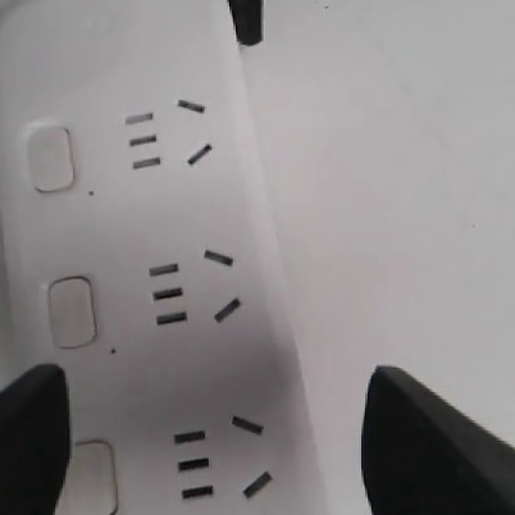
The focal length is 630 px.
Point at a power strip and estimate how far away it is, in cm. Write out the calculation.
Location: (141, 242)
Endpoints: (13, 310), (282, 285)
Size in the image = √((282 - 13)² + (310 - 285)²) = 270 px
Physical size ≈ 7.0 cm
Depth = focal length · physical size / size in the image = 630 · 7.0 / 270 = 16.3 cm
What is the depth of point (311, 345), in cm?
18.1
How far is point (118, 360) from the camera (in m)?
0.159
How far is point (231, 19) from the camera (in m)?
0.173
